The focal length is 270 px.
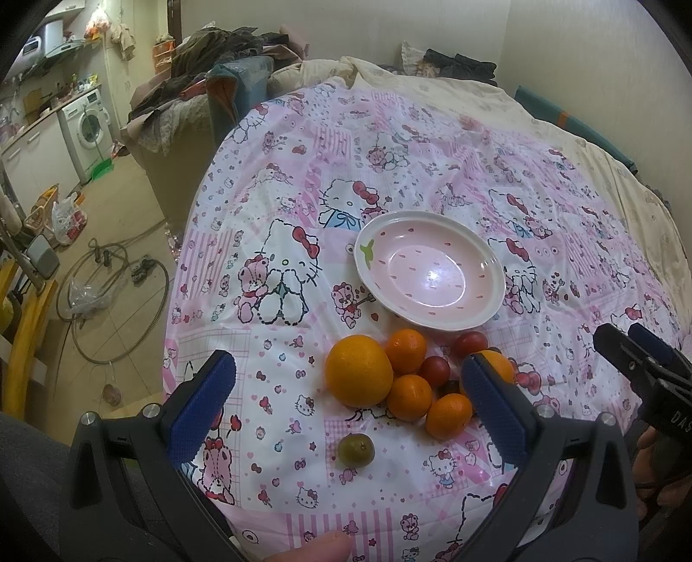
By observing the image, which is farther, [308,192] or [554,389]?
[308,192]

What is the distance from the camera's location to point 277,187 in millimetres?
365

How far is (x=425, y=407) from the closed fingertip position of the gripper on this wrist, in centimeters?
12.4

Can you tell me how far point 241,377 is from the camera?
21.0 cm

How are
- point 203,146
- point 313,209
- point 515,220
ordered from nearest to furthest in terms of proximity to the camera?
point 313,209
point 515,220
point 203,146

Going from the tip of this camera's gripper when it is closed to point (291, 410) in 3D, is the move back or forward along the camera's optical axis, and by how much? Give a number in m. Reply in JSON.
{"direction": "forward", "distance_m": 0.069}

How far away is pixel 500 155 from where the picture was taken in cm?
57.7

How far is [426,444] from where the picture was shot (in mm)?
195

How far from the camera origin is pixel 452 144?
552 mm

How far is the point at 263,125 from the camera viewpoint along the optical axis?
0.43m

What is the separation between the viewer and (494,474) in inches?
6.41

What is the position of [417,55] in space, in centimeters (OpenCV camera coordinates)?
(41.5, -132.1, 113.2)

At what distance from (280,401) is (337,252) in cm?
18.7

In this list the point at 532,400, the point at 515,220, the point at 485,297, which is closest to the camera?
the point at 532,400

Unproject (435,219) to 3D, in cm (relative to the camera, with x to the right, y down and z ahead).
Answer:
(13.1, -8.6, 37.7)

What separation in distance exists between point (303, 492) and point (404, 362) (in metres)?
0.14

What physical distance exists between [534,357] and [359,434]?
0.22m

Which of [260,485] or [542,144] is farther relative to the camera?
[542,144]

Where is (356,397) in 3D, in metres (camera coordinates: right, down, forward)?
(0.007, 0.095, 0.195)

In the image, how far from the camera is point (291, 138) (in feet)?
1.53

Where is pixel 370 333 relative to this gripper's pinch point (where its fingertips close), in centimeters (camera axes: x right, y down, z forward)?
(2.3, 2.2, 13.5)

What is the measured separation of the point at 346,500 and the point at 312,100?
2.388ft

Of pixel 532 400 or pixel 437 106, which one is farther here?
pixel 437 106

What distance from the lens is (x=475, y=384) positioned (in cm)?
9.0

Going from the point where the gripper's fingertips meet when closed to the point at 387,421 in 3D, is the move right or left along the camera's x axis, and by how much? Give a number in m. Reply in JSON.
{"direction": "right", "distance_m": 0.035}

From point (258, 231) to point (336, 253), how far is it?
103 mm

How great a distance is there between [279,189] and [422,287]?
0.24 m
